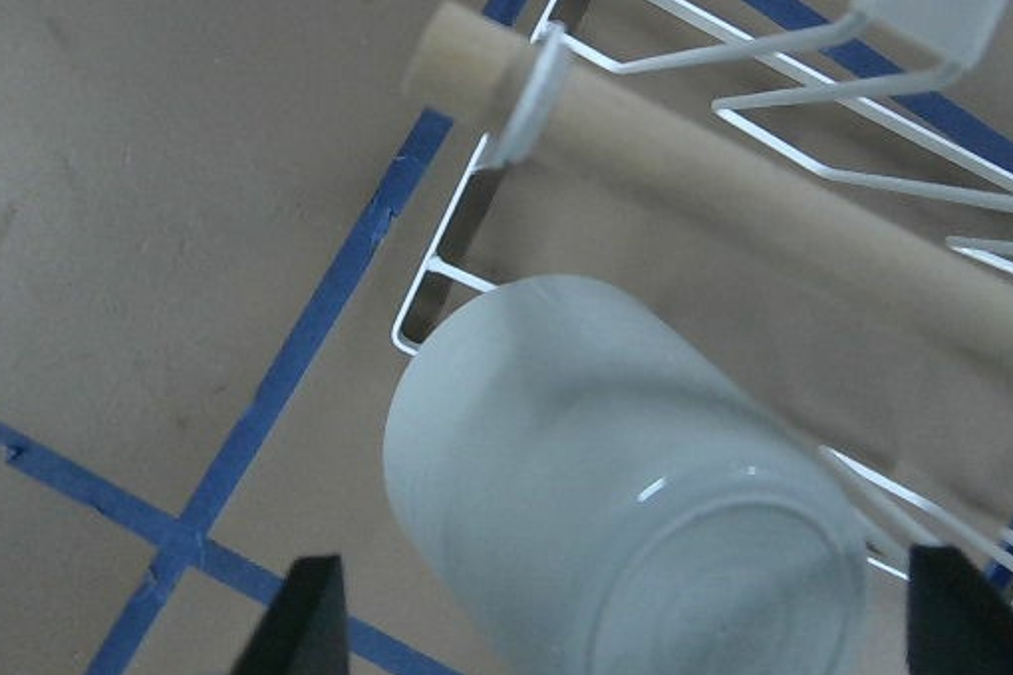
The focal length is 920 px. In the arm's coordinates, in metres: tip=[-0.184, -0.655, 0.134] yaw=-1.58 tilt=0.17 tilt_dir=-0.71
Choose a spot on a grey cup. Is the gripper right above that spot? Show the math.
Grey cup: at (628, 517)
Going straight down, the gripper lands at: (620, 570)
Error right in the image ≈ -0.003 m
Error up in the image ≈ 0.017 m
Image right, in the arm's axes = (cos(yaw), sin(yaw)) = (cos(-1.58), sin(-1.58)) = (-0.009, -1.000)
Image up, in the arm's axes = (-sin(yaw), cos(yaw)) = (1.000, -0.009)
Move = error right · image right + error up · image up = -0.003 · (-0.009, -1.000) + 0.017 · (1.000, -0.009) = (0.017, 0.003) m
New position = tip + move = (-0.184, -0.655) + (0.017, 0.003) = (-0.167, -0.652) m
Distance to move = √(0.017² + 0.003²) = 0.017 m
Lined up (within 0.02 m)? 0.017 < 0.02, so yes
